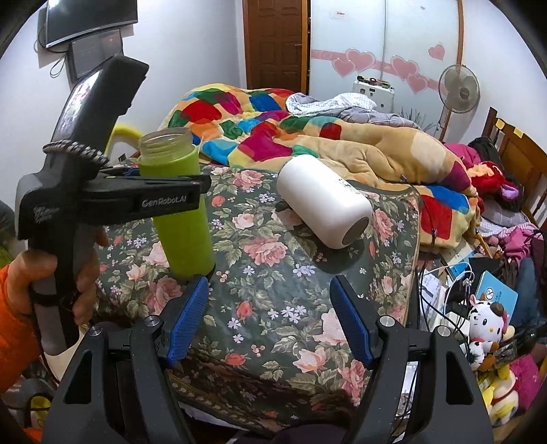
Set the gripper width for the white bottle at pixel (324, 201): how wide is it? 3.1 inches.
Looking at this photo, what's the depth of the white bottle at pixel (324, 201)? 9.7 inches.
